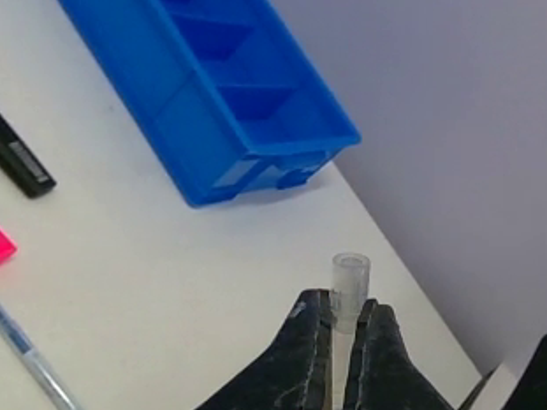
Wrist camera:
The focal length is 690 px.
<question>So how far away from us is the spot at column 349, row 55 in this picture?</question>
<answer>about 84.5 centimetres</answer>
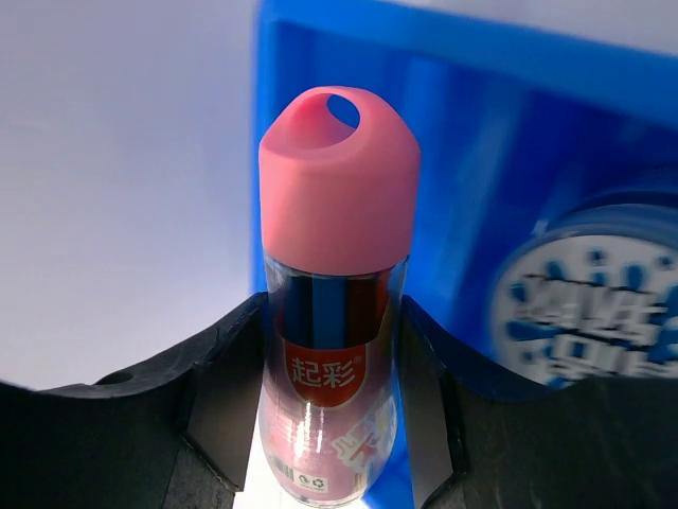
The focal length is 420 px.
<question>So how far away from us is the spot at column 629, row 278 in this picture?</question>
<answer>about 9.2 centimetres</answer>
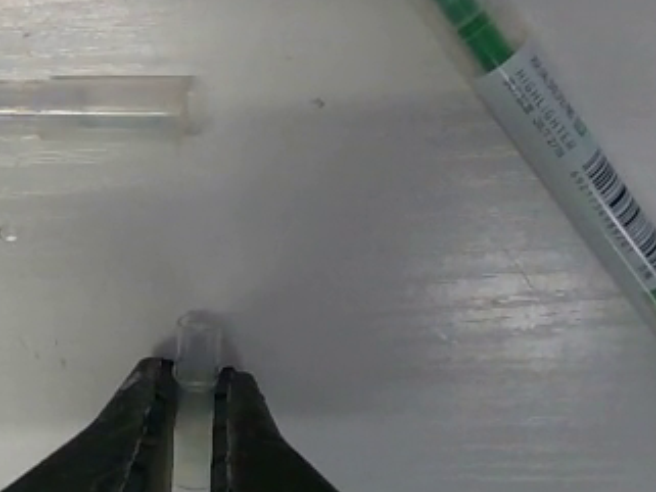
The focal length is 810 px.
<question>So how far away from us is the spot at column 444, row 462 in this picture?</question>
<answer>about 15.9 centimetres</answer>
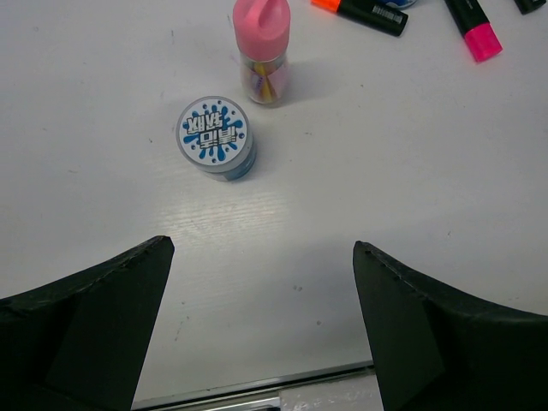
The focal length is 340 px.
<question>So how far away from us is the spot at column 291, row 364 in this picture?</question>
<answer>about 33.5 centimetres</answer>
